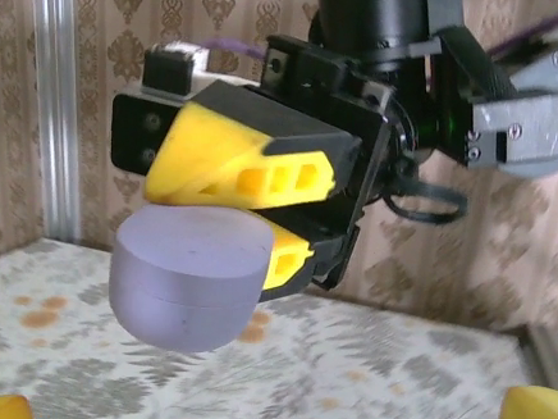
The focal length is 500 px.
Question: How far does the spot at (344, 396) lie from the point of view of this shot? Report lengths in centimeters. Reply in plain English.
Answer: Relative to the camera, the spot at (344, 396) sits at a depth of 47.5 cm.

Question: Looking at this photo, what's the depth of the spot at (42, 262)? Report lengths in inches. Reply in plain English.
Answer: Measured from the camera, the spot at (42, 262) is 27.7 in away.

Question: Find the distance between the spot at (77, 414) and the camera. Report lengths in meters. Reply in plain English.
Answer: The depth of the spot at (77, 414) is 0.408 m.

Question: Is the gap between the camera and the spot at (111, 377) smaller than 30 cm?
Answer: Nope.

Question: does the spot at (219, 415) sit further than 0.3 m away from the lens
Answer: Yep.

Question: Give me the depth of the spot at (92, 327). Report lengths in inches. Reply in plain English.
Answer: The depth of the spot at (92, 327) is 21.5 in.

